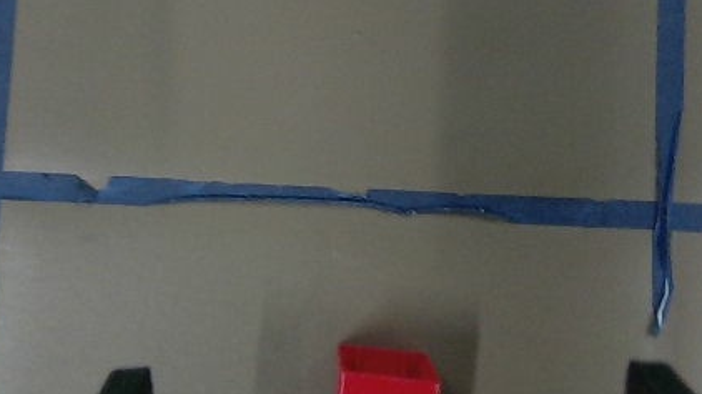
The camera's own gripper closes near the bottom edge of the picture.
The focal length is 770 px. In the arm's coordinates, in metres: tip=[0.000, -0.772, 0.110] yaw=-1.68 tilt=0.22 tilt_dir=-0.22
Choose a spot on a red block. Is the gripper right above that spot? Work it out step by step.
Red block: pixel (388, 386)
Where the gripper would land: (357, 303)
Gap right in the picture ≈ 0.007 m
Gap up in the picture ≈ -0.020 m
Picture right, in the arm's axes = (cos(yaw), sin(yaw)) = (cos(-1.68), sin(-1.68)) = (-0.109, -0.994)
Picture up, in the arm's axes = (-sin(yaw), cos(yaw)) = (0.994, -0.109)
Move = gap right × picture right + gap up × picture up = 0.007 × (-0.109, -0.994) + (-0.020) × (0.994, -0.109) = (-0.021, -0.005) m
Target = tip + move = (0.000, -0.772) + (-0.021, -0.005) = (-0.021, -0.777) m
Distance to move = √((-0.021)² + (-0.005)²) = 0.022 m
Lined up (within 0.02 m)? 0.022 ≥ 0.02, so no
